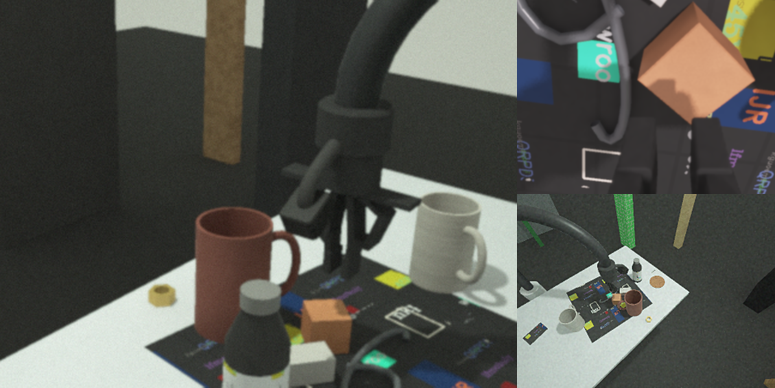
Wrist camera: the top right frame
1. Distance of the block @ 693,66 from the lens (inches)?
roughly 5.0in
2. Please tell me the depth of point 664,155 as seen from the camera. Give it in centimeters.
roughly 21.1cm
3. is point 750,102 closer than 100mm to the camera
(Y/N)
N
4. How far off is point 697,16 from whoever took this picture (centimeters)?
roughly 12.6cm
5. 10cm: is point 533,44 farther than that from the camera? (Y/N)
Y
